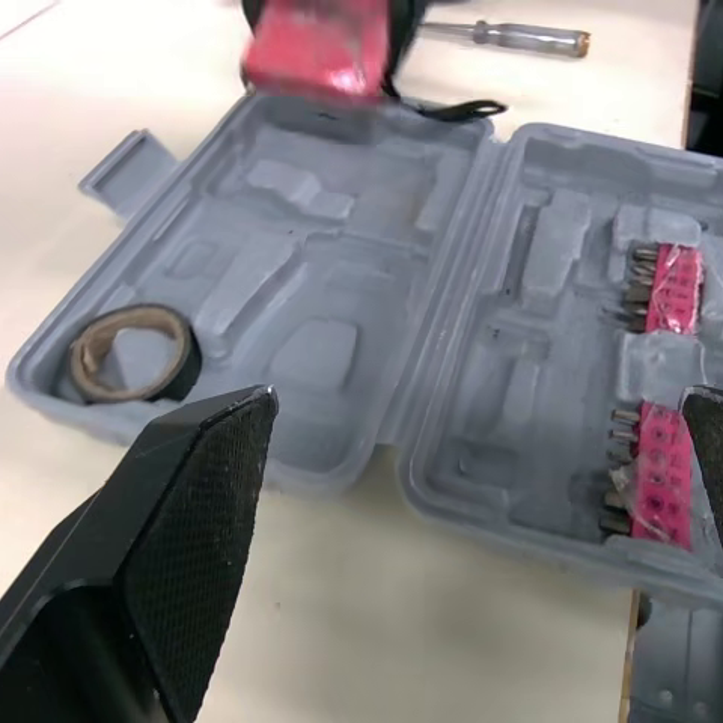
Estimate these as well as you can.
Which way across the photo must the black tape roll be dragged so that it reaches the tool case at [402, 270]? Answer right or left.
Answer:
right
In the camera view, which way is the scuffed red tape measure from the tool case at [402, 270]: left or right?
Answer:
right
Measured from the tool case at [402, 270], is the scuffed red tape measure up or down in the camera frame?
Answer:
down
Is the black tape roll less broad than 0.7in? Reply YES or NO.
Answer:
NO
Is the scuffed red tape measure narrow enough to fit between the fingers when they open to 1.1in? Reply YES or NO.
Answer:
YES
